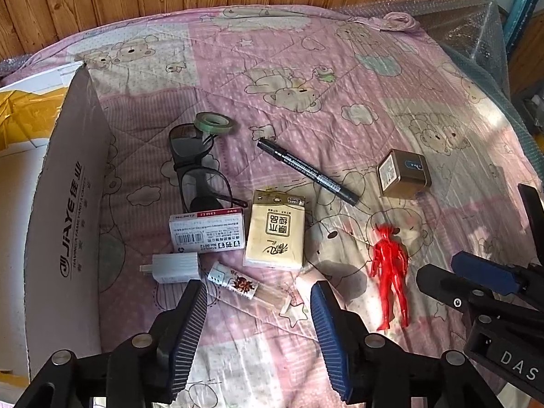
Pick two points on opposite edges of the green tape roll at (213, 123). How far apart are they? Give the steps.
Actual span ≈ 4.8 cm
Edges: (194, 120), (233, 126)
Span in pixels = sqrt((233 - 194)^2 + (126 - 120)^2) = 39 px
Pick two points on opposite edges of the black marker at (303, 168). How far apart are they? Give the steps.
Actual span ≈ 13.8 cm
Edges: (258, 140), (358, 202)
Span in pixels = sqrt((358 - 258)^2 + (202 - 140)^2) = 118 px
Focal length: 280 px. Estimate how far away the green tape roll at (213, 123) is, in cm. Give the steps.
Depth = focal length * actual span / span in pixels = 280 * 4.8 / 39 = 34.5 cm
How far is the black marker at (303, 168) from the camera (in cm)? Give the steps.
Depth = focal length * actual span / span in pixels = 280 * 13.8 / 118 = 32.7 cm
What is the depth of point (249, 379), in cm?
22.7
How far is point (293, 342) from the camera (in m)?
0.245
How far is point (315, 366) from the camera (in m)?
0.236
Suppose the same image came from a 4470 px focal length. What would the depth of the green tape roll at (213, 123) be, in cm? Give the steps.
Depth = focal length * actual span / span in pixels = 4470 * 4.8 / 39 = 550.2 cm
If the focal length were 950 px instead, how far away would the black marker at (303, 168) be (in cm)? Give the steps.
Depth = focal length * actual span / span in pixels = 950 * 13.8 / 118 = 111.1 cm
